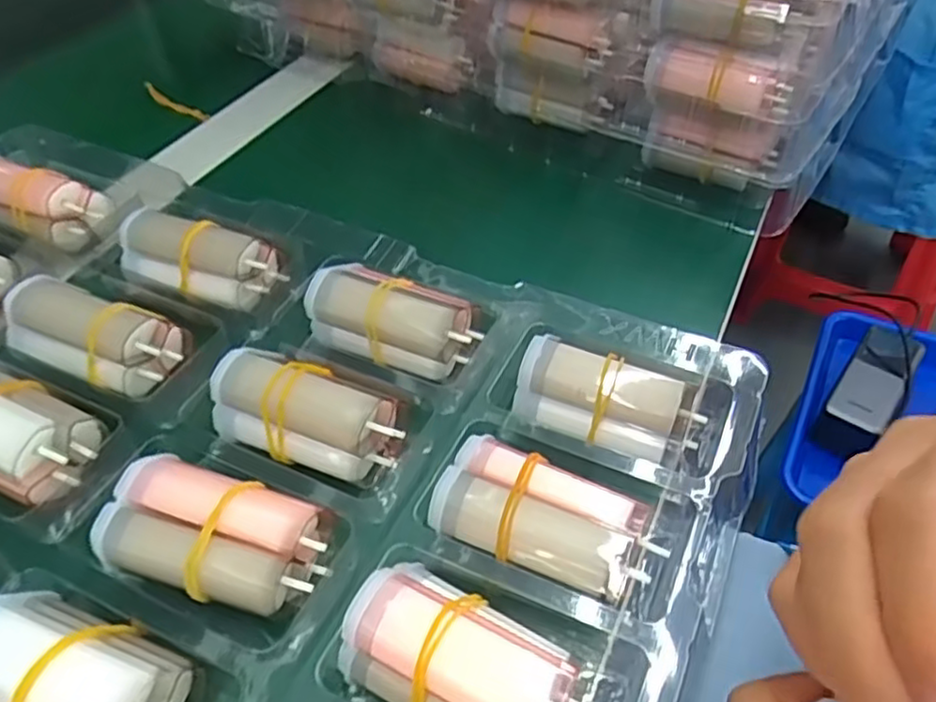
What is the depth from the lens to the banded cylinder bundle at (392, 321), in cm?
27.5
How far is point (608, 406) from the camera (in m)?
0.238
